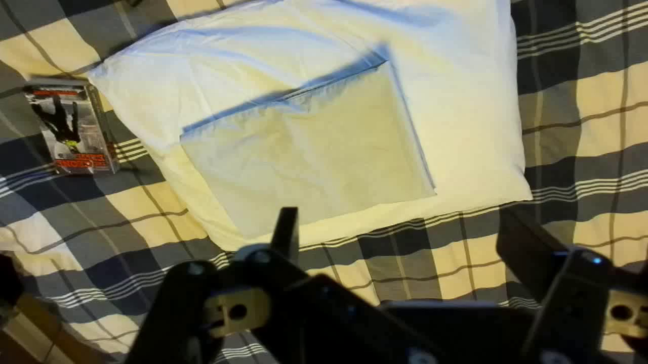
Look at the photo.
- estimated depth of the point at column 262, row 196: 0.66m
- farther from lens, the point at column 150, row 158 or the puffy white pillow seen at column 471, row 132: the point at column 150, row 158
- the point at column 602, row 222/the printed cover seen at column 71, row 126 farther from lens: the point at column 602, row 222
- the printed cover seen at column 71, row 126 / the puffy white pillow seen at column 471, row 132 distance: 0.68m
- the point at column 275, row 15 observed depth: 0.54m
